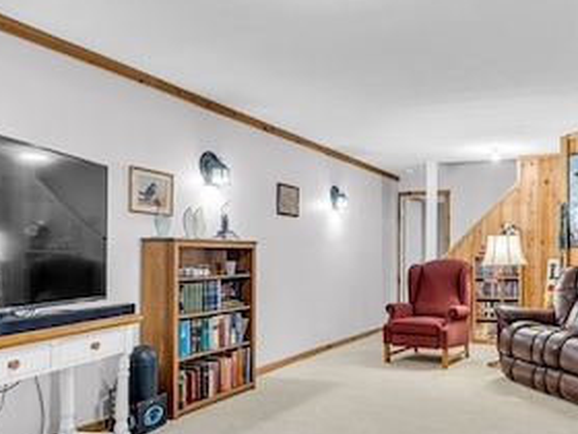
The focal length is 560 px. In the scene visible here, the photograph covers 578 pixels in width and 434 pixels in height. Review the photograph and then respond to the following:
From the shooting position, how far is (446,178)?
7.77m

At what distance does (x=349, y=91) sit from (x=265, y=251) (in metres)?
1.90

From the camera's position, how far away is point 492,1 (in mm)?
2671

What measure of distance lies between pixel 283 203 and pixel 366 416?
102 inches

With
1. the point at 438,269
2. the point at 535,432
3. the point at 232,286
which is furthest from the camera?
the point at 438,269

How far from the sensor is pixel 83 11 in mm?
3281

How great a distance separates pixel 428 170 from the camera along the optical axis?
24.1 ft

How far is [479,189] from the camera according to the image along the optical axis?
24.7 feet

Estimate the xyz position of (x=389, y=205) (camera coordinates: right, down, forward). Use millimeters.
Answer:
(1572, -166, 8456)

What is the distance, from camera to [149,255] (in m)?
4.27

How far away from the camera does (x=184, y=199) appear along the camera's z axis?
4.68 meters

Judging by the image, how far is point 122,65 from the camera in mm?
4120

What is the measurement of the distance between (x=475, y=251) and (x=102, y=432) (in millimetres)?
4593

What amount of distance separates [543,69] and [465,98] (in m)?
0.85

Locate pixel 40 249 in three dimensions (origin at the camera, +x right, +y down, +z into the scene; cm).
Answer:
(-117, 17, 313)

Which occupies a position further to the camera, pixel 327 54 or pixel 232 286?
pixel 232 286

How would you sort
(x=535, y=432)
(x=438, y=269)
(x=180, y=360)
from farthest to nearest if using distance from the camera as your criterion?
(x=438, y=269)
(x=180, y=360)
(x=535, y=432)

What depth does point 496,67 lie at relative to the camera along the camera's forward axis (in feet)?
11.9

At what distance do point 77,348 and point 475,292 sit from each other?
500 cm

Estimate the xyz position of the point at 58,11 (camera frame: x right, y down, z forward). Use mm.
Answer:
(-1122, -1046, 3308)

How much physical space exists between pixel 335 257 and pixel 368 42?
3915mm

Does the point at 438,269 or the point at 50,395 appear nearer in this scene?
the point at 50,395

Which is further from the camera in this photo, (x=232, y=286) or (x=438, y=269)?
(x=438, y=269)
